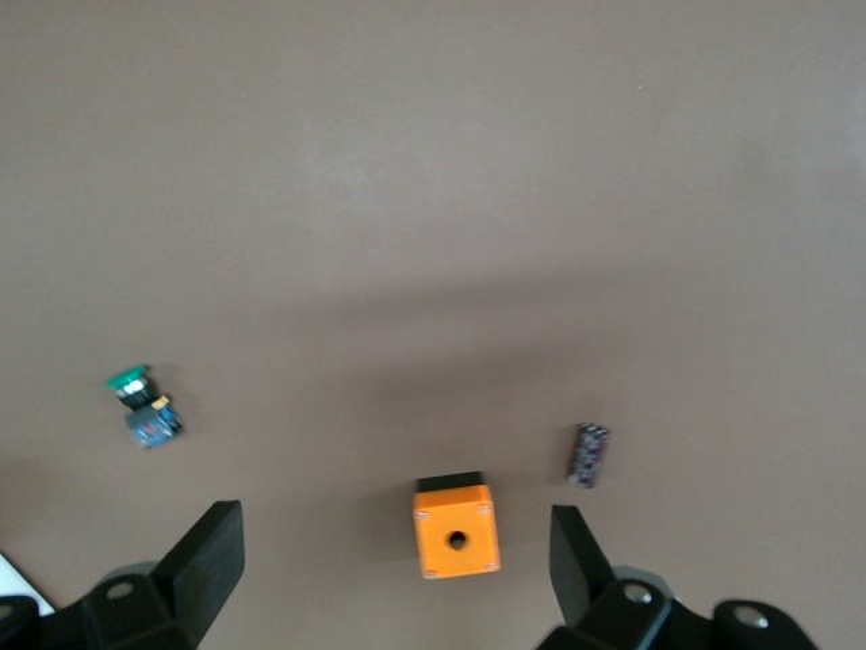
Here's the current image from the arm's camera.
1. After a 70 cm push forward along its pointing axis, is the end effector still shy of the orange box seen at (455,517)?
No.
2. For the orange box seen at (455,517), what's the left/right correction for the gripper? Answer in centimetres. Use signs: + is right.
+3.2
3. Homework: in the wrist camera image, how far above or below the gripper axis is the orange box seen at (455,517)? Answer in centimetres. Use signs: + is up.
-16.3
